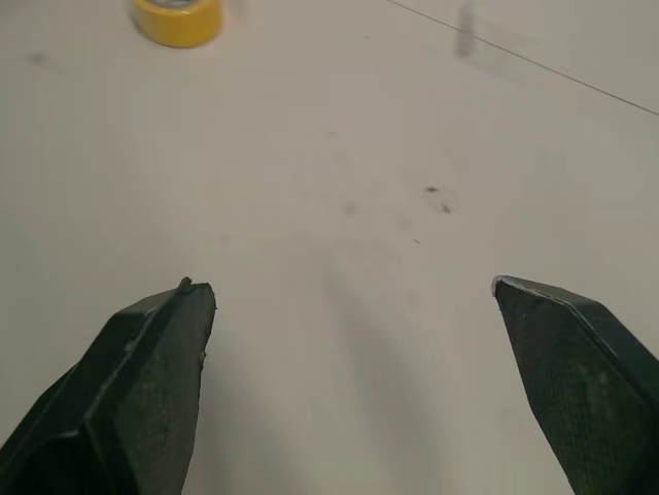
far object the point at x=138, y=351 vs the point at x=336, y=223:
point at x=336, y=223
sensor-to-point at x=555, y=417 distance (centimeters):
7.4
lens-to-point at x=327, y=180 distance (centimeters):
18.1
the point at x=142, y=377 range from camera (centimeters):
6.1
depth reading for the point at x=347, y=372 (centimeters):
14.4
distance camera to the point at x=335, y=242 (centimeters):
16.9
